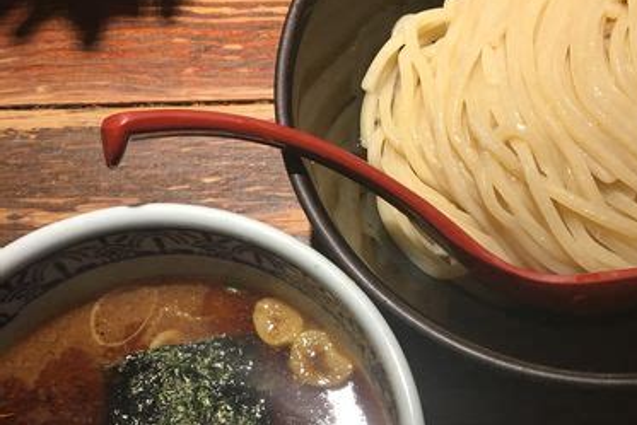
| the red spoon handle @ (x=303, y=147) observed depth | 34.2 centimetres |
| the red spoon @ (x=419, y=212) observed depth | 35.4 centimetres |
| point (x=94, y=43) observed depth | 44.3 centimetres |
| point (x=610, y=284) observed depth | 35.5 centimetres |
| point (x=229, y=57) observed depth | 44.0 centimetres |
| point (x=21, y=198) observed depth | 42.1 centimetres |
